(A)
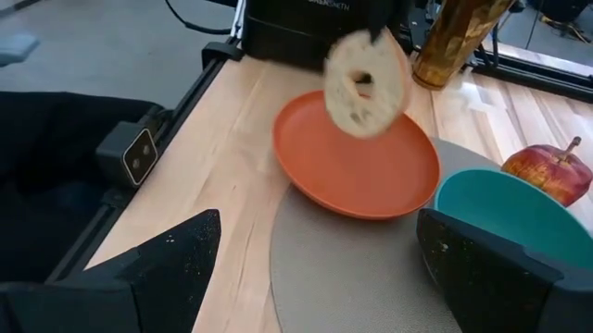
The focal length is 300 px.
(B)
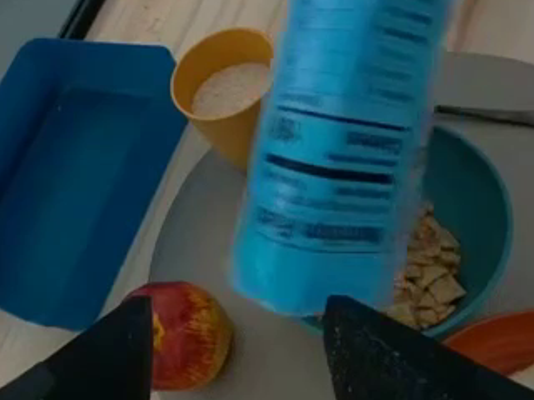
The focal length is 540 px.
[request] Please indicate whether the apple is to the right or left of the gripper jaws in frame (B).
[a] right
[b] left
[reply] b
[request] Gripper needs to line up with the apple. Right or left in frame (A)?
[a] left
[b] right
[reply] b
